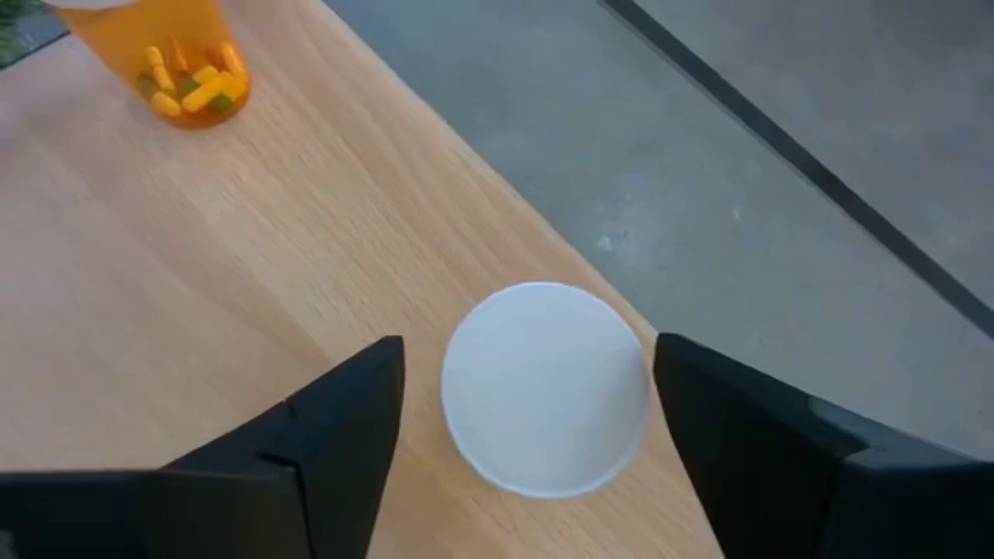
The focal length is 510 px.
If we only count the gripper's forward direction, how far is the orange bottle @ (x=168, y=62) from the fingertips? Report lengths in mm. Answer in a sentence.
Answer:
The approach depth from the fingertips to the orange bottle @ (x=168, y=62) is about 77 mm.
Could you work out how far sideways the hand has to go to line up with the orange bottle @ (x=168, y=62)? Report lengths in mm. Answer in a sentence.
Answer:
In the left-right direction, the orange bottle @ (x=168, y=62) is displaced from the claw by 113 mm to the left.
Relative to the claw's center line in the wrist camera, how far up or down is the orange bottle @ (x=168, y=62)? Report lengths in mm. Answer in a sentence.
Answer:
The up/down offset of the orange bottle @ (x=168, y=62) from the tool axis, in the tool frame, is 64 mm up.
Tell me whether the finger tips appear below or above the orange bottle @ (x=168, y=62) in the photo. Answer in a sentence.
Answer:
The finger tips appear below the orange bottle @ (x=168, y=62) in the photo.
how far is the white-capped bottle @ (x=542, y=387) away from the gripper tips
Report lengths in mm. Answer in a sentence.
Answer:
Measured from the fingertips, the white-capped bottle @ (x=542, y=387) is 5 mm away.
